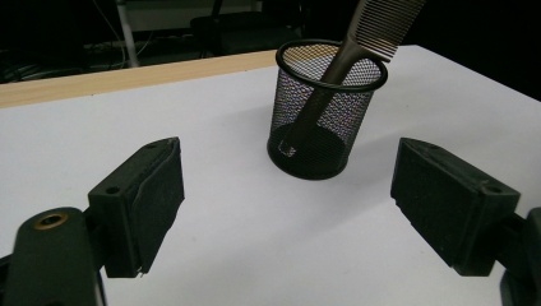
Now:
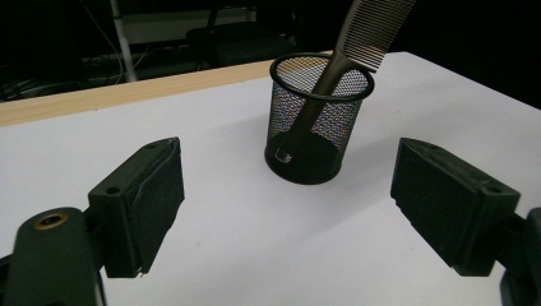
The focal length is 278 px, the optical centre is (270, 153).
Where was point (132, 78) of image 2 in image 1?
[134, 65]
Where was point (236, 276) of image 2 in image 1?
[234, 274]
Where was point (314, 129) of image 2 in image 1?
[321, 121]
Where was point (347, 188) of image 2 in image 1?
[353, 184]
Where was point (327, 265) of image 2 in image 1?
[330, 266]
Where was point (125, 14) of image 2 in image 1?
[129, 1]
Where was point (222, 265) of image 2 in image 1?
[219, 263]
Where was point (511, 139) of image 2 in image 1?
[526, 138]
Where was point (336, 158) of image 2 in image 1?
[342, 153]
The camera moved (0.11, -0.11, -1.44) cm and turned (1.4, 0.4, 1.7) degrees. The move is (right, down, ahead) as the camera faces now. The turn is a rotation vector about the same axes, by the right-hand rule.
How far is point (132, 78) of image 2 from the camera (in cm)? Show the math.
Same point in image 1: (134, 65)
Lens distortion: small
Without the rotation = (134, 65) rotated by (-1.4, -0.4, -1.7) degrees = (130, 76)
Parallax in x = 130 − 132 = -2 px, too small to triangulate
Depth by eye ≈ 150.6 cm
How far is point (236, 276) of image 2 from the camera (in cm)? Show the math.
Same point in image 1: (234, 274)
Lens distortion: small
Without the rotation = (234, 274) rotated by (-1.4, -0.4, -1.7) degrees = (235, 283)
Parallax in y = 283 − 276 = 7 px, too small to triangulate
Depth by eye ≈ 19.8 cm
